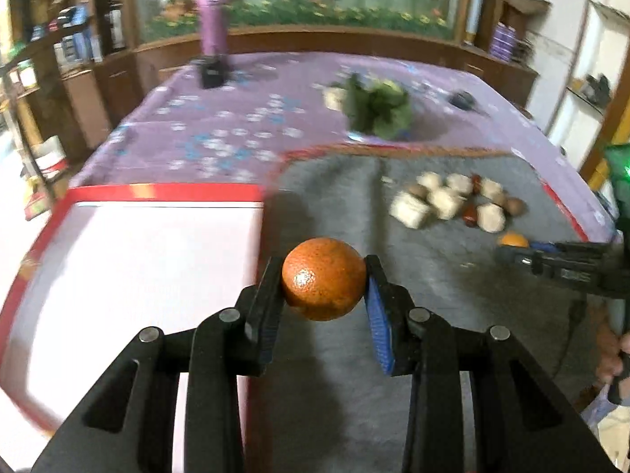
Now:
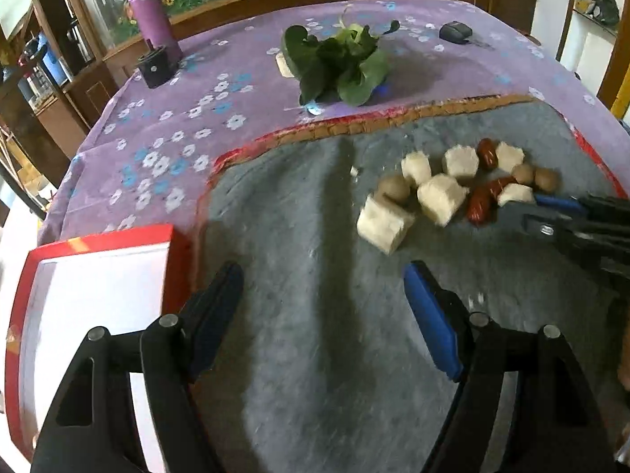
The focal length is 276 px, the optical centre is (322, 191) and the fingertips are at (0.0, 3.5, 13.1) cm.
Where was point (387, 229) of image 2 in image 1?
[412, 211]
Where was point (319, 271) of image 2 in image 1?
[367, 232]
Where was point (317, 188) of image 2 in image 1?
[362, 185]
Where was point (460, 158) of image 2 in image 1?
[458, 182]
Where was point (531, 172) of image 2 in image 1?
[504, 199]
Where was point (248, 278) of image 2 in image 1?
[313, 233]
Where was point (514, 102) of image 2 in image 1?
[498, 155]
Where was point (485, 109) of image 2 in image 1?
[477, 157]
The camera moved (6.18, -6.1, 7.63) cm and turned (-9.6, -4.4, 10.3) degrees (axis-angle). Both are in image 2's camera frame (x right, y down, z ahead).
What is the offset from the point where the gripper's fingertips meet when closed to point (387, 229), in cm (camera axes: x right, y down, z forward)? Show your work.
Match in image 1: (412, 211)
Lens distortion: small
Without the rotation = (412, 211) rotated by (9.6, 4.4, -10.3) degrees = (435, 146)
Parallax in y = 146 - 229 = -83 px
Pixels from centre = 146 - 191 = -45 px
Depth = (focal length × move down - pixels from centre × move ahead) / parallax = (276 × (-6.1) - (-45) × 7.63) / (-83) = (-1683.6 - (-343.35)) / (-83) = -1340.25 / (-83) = 16.1 cm
Right of the camera = (x - centre x) × depth / focal length = (387 - 322) × 16.1 / 276 = 3.8 cm
Down from the camera = (y - centre y) × depth / focal length = (229 - 191) × 16.1 / 276 = 2.2 cm
Offset = (right, down, depth) - fingertips = (3.8, 2.2, 16.1) - (0.0, 3.5, 13.1) = (3.8, -1.3, 3.0) cm
Would the fingertips close on that exact spot? no
